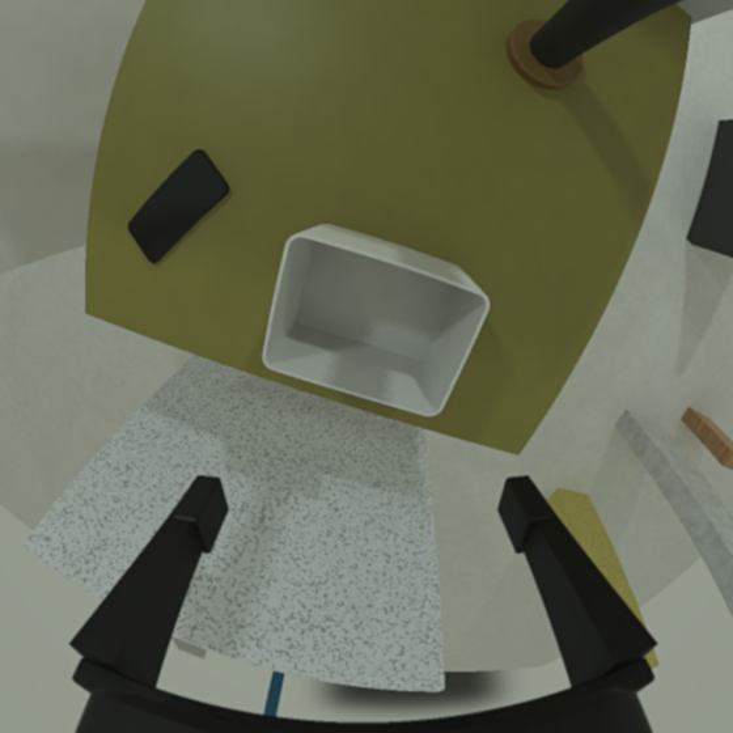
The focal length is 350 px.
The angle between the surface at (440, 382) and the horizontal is 90 deg.
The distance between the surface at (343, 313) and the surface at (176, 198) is 25.5 cm.
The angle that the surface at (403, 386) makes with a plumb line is 0 deg.
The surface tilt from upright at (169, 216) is 90 deg.
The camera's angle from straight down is 27 deg.
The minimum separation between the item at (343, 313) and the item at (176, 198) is 11.6 cm.
